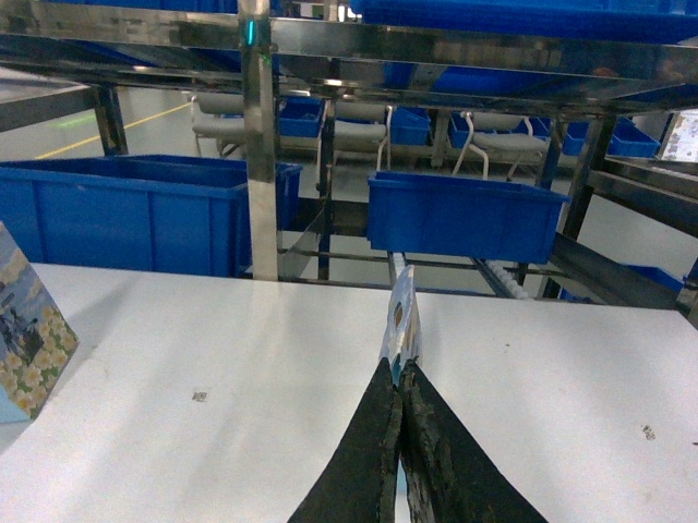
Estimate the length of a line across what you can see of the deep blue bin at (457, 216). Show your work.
True size ≈ 44.9 cm
Endpoints: (368, 209), (555, 225)
Size in the image = √((555 − 368)² + (225 − 209)²) = 188 px
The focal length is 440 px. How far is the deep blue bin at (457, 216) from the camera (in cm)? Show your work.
Distance from the camera = focal length × true size ÷ size in the image = 440 × 44.9 ÷ 188 = 105.1 cm
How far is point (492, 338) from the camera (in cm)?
57.1
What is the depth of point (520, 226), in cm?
104.9
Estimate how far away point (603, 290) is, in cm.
93.3
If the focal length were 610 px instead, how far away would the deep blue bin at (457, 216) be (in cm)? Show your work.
Distance from the camera = focal length × true size ÷ size in the image = 610 × 44.9 ÷ 188 = 145.7 cm
